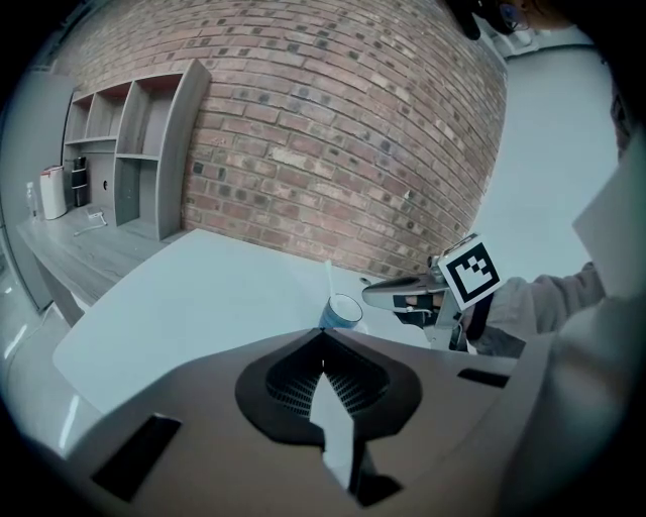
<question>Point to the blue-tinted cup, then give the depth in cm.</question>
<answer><341, 311>, 27.8 cm</answer>
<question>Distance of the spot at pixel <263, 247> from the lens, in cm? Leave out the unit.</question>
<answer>57.1</answer>
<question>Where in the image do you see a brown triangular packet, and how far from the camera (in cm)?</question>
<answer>Not found</answer>
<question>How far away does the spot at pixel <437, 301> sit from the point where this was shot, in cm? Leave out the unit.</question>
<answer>16.5</answer>
